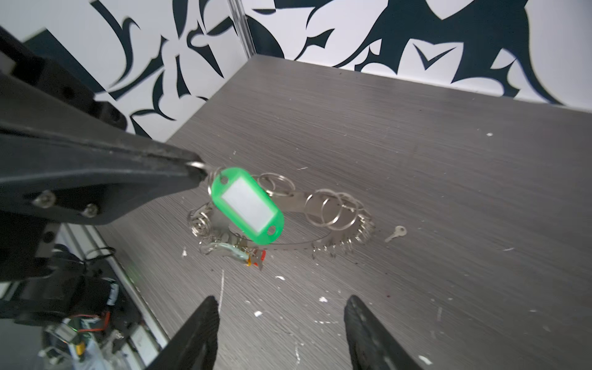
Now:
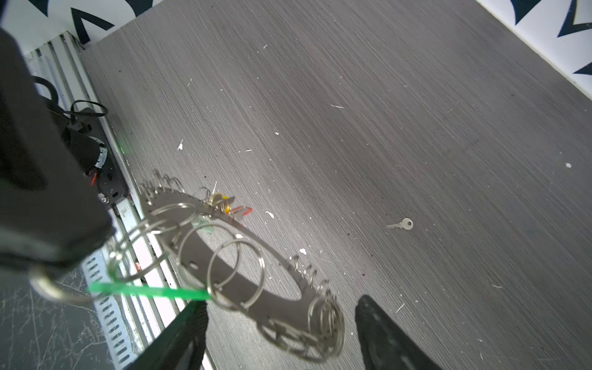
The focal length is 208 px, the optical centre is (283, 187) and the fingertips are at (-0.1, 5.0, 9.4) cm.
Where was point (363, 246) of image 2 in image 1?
[375, 268]
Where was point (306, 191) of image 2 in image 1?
[305, 244]
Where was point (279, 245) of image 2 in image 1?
[299, 304]
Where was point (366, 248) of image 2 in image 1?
[378, 269]
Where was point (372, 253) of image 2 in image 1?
[385, 271]
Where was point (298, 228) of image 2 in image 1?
[311, 279]
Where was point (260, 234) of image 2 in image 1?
[277, 302]
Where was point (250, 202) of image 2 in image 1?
[259, 274]
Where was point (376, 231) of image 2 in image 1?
[378, 248]
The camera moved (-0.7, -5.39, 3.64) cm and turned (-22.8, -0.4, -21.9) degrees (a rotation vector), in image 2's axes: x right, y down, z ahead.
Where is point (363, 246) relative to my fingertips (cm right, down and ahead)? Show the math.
Match in image 1: (375, 268)
Lens distortion: small
Corrected for the turn = (375, 268) rotated by (22.8, 0.4, 21.9) degrees = (349, 209)
Shift in y = 209 − 246 = -37 px
Pixels from centre = 209 − 187 = 22 px
Depth = (focal length × move down − pixels from centre × move ahead) ÷ shift = (208 × (-5.39) − 22 × 3.64) ÷ (-37) = (-1121.12 − 80.08) ÷ (-37) = -1201.2 ÷ (-37) = 32.5 cm
Right of the camera ≈ 12.5 cm
Down from the camera ≈ 8.7 cm
Offset = (right, down, depth) − fingertips = (12.5, 8.7, 32.5) − (-0.1, 5.0, 9.4) = (12.6, 3.7, 23.1) cm
Is that point where the fingertips would close? no
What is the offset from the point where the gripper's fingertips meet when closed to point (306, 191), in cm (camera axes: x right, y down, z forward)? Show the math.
Match in image 1: (305, 244)
Lens distortion: small, but non-square pixels can throw off triangulation
Depth by eye ≈ 34.2 cm
Right of the camera = (x − centre x) × depth ÷ focal length = (306 − 283) × 34.2 ÷ 208 = 3.8 cm
Down from the camera = (y − centre y) × depth ÷ focal length = (191 − 187) × 34.2 ÷ 208 = 0.7 cm
Offset = (right, down, depth) − fingertips = (3.8, 0.7, 34.2) − (-0.1, 5.0, 9.4) = (3.9, -4.3, 24.8) cm
Is that point where the fingertips would close? no
